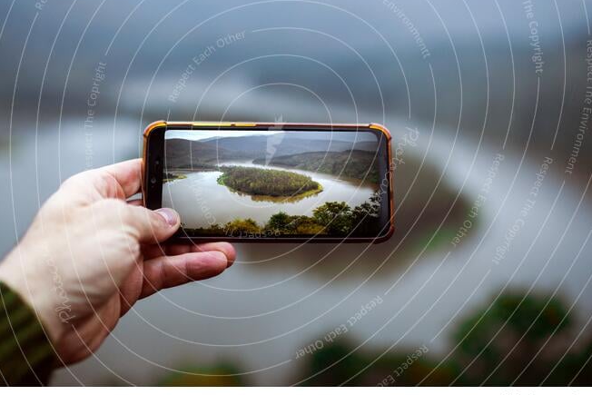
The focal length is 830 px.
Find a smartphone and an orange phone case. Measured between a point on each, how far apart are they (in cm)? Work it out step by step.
Smartphone: at (271, 181), depth ≈ 51.4 cm
Orange phone case: at (284, 127), depth ≈ 53.0 cm
Difference in the image plane ≈ 3.5 cm
Depth difference = 53.0 - 51.4 = 1.6 cm
Total distance = √(difference in the image plane² + depth difference²) = √(3.5² + 1.6²) = 3.8 cm
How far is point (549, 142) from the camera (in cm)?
54.3
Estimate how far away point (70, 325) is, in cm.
53.5
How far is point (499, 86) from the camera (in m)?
0.542
